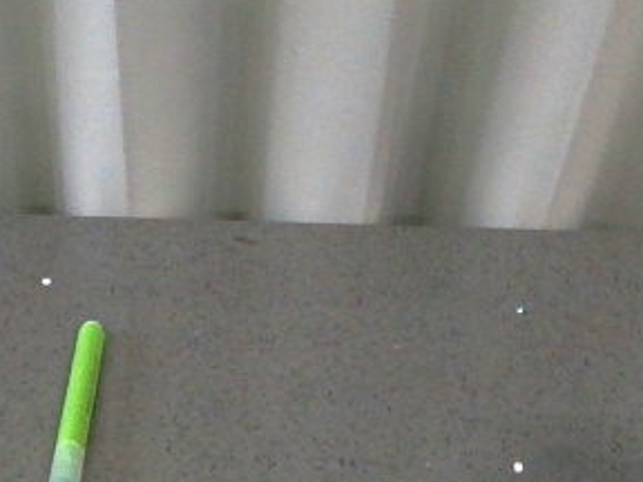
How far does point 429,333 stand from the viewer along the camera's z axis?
0.577 metres

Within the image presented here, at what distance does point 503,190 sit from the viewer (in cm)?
68.1

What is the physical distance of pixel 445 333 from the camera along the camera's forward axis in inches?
22.77

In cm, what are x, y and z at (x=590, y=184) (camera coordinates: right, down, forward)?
(20.3, -4.4, 70.8)

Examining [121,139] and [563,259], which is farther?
[563,259]

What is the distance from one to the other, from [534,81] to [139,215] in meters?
0.295

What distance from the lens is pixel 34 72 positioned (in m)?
0.609

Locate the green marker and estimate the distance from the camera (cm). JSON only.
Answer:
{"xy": [72, 418], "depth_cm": 46.3}

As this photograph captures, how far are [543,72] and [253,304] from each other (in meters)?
0.253

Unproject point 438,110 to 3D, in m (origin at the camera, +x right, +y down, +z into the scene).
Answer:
(0.085, -0.097, 0.672)

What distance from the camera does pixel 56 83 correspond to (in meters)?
0.605

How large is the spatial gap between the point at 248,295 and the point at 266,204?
0.364ft

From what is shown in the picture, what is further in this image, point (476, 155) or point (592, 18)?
point (476, 155)

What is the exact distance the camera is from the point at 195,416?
49.0 centimetres

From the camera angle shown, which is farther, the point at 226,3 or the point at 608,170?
the point at 608,170

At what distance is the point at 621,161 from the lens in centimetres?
70.9

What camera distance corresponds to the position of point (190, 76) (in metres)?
0.603

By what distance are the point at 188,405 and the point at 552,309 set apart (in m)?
0.260
